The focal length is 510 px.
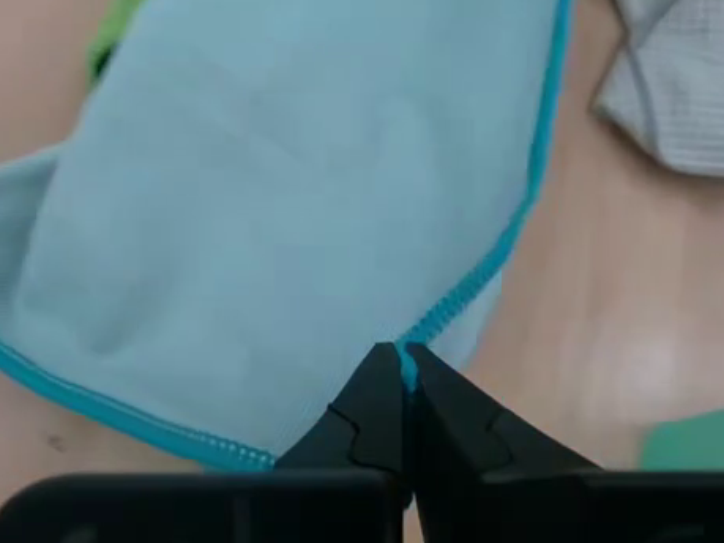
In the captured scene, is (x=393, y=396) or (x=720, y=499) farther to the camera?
(x=393, y=396)

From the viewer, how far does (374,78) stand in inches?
8.72

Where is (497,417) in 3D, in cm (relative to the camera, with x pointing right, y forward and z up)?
(1.9, 7.1, -2.1)

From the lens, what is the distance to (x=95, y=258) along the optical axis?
0.157 m

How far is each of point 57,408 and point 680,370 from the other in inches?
11.28

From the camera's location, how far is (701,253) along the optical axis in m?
0.310

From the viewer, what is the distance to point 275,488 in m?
0.035

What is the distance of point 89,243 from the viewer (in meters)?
0.157

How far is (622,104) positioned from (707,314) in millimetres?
131

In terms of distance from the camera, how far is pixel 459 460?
6.5 cm

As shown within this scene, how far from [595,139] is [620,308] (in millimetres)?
103

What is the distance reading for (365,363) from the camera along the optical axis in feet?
0.308

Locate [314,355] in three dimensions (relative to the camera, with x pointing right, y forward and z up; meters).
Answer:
(-0.017, 0.179, -0.030)

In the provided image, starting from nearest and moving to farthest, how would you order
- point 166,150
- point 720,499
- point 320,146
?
point 720,499 < point 166,150 < point 320,146

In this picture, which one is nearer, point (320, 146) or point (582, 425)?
point (320, 146)

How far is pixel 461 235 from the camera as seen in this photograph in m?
0.222

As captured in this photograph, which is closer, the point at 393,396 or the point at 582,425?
the point at 393,396

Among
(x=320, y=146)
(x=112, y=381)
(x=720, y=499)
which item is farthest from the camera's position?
(x=320, y=146)

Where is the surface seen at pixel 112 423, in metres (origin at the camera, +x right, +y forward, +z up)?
(-0.074, 0.149, -0.045)

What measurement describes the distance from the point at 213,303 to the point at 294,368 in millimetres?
35

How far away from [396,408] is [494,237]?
16.9 centimetres

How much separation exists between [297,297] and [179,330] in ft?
0.137

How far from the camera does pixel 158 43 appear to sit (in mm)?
180
